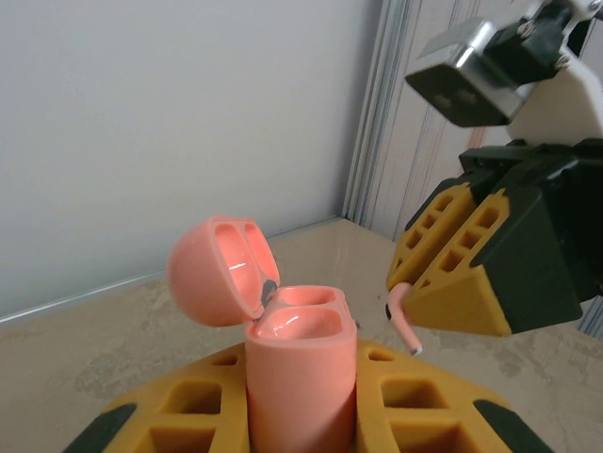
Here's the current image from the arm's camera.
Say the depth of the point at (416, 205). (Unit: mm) ~862 mm
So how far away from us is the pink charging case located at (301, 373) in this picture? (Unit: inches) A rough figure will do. ~2 in
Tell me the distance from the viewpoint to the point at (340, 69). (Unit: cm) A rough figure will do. ~85 cm
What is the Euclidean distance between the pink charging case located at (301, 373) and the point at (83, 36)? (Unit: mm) ~584 mm
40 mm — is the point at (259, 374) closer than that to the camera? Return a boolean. false
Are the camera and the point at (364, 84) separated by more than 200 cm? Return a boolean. false
